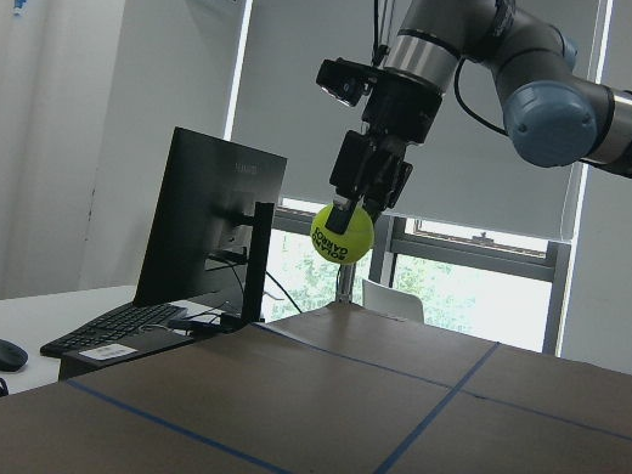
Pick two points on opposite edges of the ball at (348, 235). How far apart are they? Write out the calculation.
Real size: about 7.0 cm
Opposite edges: (310, 232), (373, 237)
Apparent size = sqrt((373 - 310)^2 + (237 - 232)^2) = 63 px
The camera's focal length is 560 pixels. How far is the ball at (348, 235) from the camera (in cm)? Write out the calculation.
Distance = focal length * real size / apparent size = 560 * 7.0 / 63 = 62.2 cm
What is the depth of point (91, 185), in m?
2.095
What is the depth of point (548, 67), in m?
0.557
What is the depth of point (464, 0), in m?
0.579
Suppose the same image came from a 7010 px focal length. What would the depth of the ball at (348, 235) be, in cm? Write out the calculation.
Distance = focal length * real size / apparent size = 7010 * 7.0 / 63 = 778.9 cm
